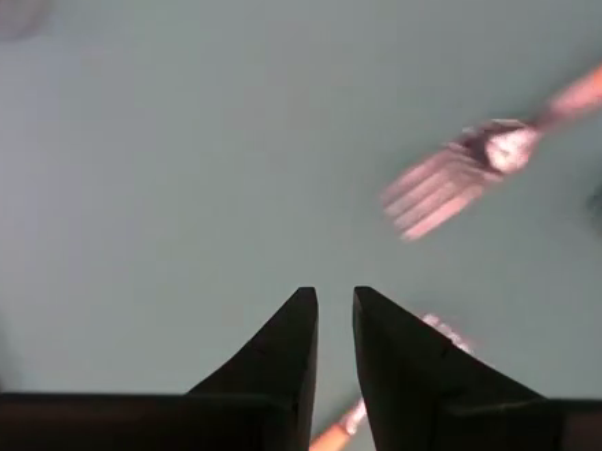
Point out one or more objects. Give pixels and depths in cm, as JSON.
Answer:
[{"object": "orange-handled fork", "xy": [506, 148], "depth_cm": 18.7}]

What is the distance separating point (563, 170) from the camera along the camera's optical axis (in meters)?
0.186

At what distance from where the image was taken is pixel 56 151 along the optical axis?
0.820ft

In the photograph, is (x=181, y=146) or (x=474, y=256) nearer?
(x=474, y=256)

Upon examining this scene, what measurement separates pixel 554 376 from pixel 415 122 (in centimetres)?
13.9

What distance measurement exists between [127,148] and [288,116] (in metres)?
0.093

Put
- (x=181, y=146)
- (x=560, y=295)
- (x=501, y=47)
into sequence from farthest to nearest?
(x=181, y=146), (x=560, y=295), (x=501, y=47)

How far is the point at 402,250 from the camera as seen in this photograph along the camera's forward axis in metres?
0.215

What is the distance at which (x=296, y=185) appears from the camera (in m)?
0.220

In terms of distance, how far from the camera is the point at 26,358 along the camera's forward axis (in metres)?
0.310

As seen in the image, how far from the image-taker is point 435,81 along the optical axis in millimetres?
189

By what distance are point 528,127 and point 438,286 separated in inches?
3.21

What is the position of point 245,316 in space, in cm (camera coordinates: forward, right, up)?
(25.1, -3.2, -5.2)

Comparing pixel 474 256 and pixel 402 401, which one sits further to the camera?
pixel 474 256

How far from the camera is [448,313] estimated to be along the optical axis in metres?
0.218

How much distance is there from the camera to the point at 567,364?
20.9cm

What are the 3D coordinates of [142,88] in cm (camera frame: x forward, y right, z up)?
(22.5, -8.1, 7.1)

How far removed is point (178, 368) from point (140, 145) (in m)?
0.139
